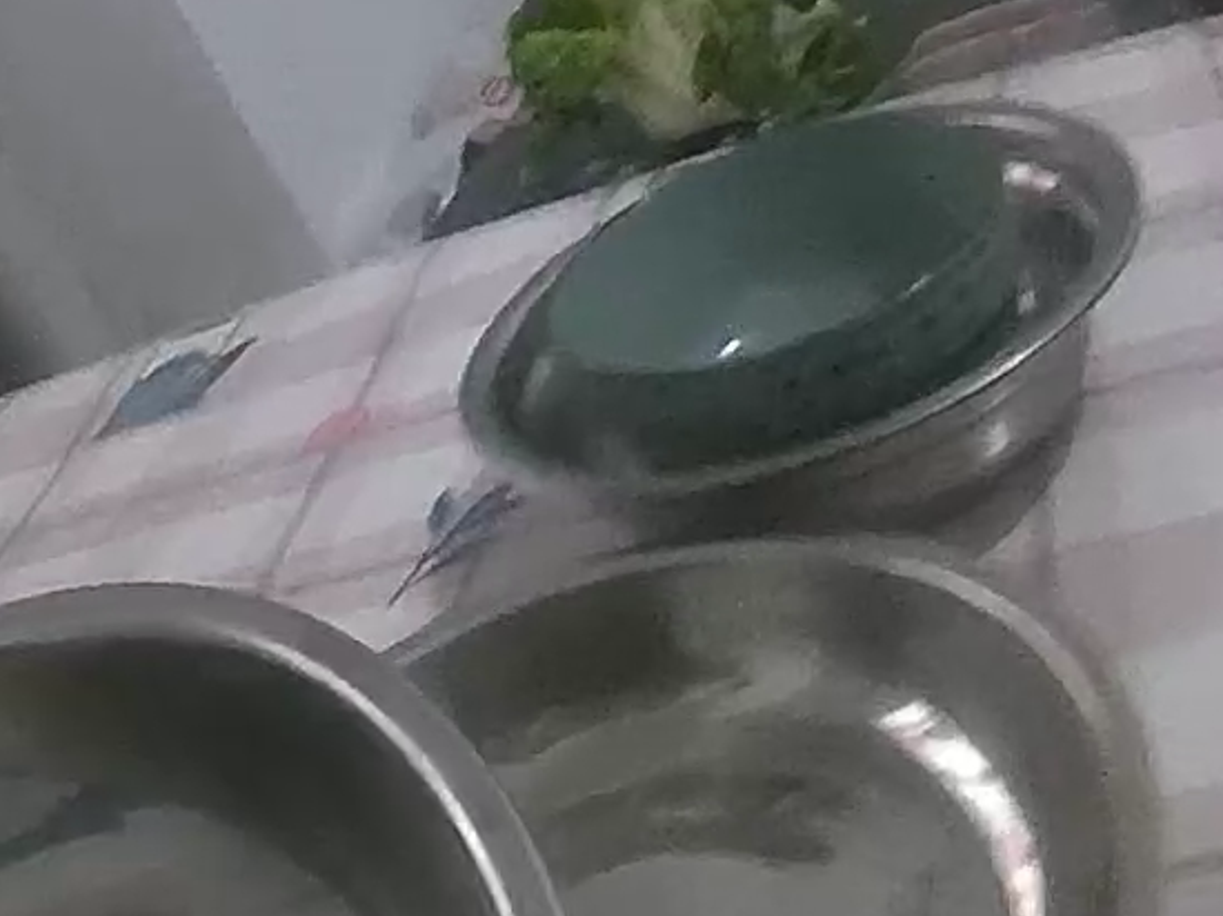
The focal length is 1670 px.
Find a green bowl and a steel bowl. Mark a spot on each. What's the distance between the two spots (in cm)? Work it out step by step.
Green bowl: pixel (726, 281), depth ≈ 38.0 cm
Steel bowl: pixel (34, 872), depth ≈ 20.6 cm
Gap in the image plane ≈ 16.5 cm
Depth gap = 38.0 - 20.6 = 17.4 cm
Total distance = √(gap in the image plane² + depth gap²) = √(16.5² + 17.4²) = 24.0 cm
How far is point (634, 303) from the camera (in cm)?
38.3
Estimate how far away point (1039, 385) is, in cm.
33.3
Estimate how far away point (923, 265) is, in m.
0.347
